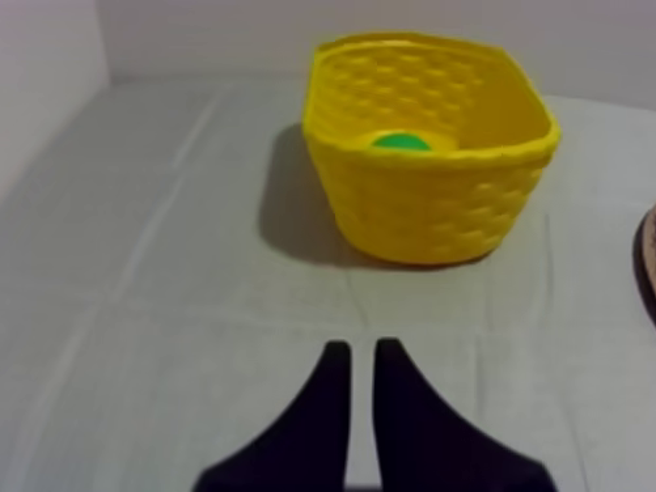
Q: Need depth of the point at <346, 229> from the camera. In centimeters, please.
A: 39.7 cm
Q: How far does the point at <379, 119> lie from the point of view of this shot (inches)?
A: 20.8 in
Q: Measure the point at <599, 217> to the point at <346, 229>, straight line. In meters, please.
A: 0.253 m
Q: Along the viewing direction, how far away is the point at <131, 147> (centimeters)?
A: 55.6 cm
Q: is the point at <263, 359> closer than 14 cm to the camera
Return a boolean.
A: False
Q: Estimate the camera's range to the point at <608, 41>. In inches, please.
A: 22.2 in
